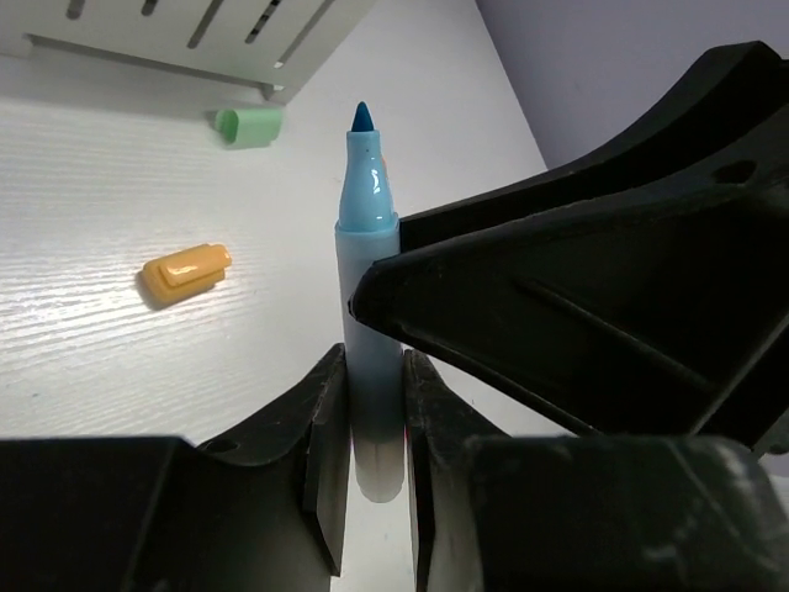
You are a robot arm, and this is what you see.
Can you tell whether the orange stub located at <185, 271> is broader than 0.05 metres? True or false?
False.
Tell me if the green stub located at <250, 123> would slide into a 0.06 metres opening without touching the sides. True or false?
True.
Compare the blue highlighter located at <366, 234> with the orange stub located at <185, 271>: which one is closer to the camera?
blue highlighter
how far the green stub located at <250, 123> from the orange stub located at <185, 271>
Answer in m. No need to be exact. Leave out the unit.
0.12
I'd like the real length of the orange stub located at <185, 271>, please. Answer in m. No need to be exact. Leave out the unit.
0.05
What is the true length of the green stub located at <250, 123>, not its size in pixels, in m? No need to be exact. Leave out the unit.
0.04
